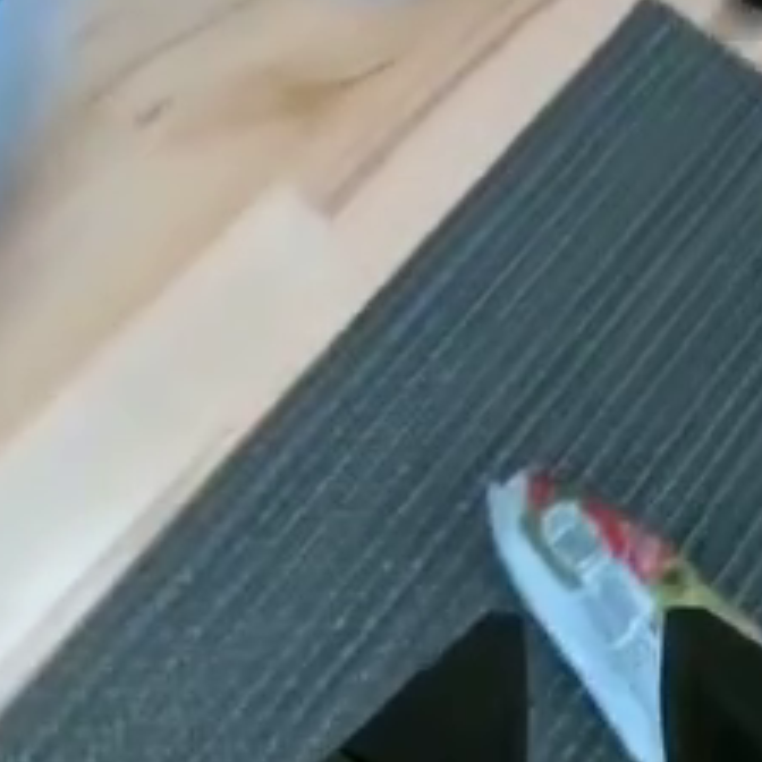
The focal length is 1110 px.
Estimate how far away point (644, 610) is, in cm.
29.4
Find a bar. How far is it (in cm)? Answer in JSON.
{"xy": [590, 586], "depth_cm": 29.5}
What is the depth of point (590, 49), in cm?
37.1
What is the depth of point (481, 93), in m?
0.36
